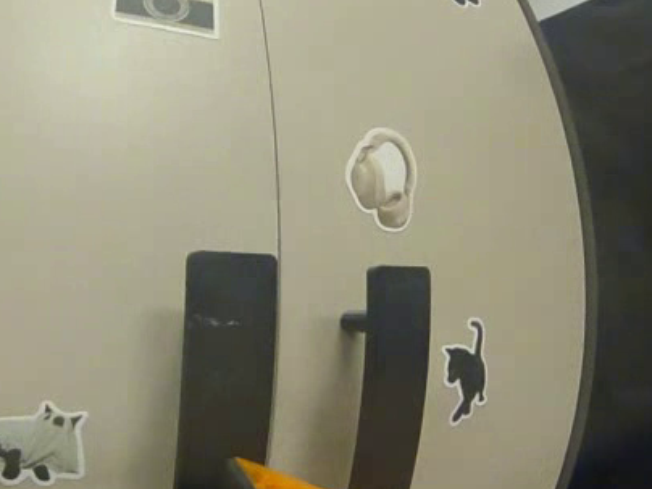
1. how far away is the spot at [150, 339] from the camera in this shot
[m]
About 0.17 m.
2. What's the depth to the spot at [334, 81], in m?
About 0.24 m.
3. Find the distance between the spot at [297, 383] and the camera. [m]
About 0.20 m.
